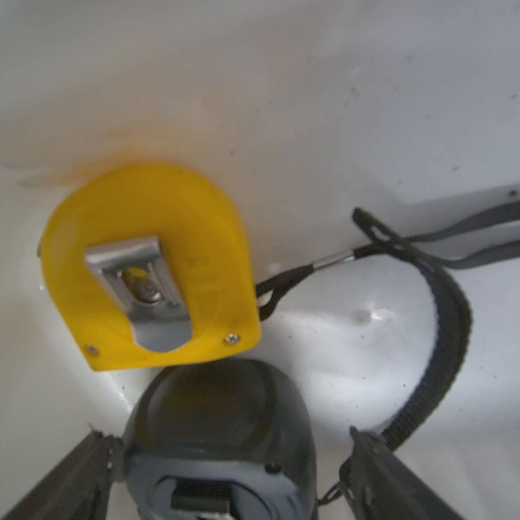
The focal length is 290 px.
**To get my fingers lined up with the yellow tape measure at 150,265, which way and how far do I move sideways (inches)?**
For the yellow tape measure at 150,265: 0.6 inches left.

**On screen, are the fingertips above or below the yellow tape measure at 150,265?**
In the photo, the fingertips are below the yellow tape measure at 150,265.

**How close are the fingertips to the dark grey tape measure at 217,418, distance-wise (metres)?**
Estimated at 0.011 metres.

